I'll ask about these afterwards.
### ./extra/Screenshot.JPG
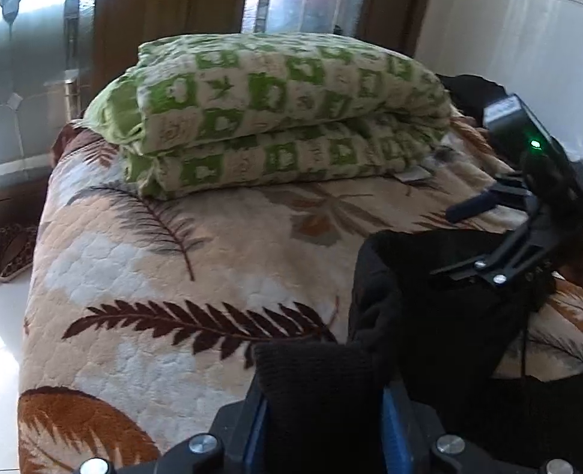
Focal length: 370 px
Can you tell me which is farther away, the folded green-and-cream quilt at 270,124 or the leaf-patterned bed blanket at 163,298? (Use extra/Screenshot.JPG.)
folded green-and-cream quilt
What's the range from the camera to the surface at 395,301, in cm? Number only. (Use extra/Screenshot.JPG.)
15
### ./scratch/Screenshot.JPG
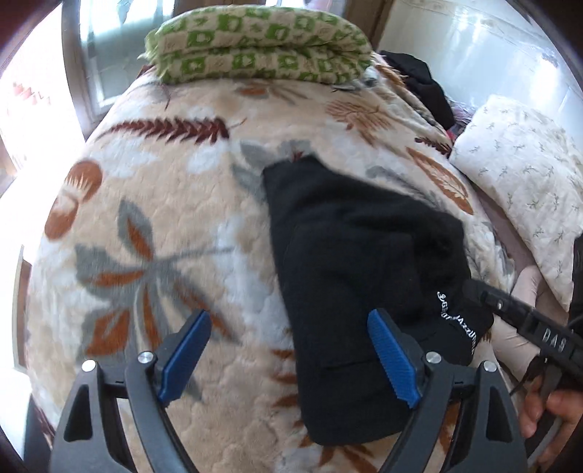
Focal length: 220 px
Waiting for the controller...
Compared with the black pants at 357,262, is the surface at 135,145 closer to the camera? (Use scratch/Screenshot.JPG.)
no
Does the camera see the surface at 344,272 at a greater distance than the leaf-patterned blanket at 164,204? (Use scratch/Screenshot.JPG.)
no
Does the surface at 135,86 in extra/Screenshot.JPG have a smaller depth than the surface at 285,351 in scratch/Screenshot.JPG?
no
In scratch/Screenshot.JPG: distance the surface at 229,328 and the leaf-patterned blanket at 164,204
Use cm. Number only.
12
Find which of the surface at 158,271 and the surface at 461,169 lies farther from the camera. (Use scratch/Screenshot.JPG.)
surface at 461,169
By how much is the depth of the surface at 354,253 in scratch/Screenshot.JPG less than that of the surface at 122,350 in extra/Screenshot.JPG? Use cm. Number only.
12
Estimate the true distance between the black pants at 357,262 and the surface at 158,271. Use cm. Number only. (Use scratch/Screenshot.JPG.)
14
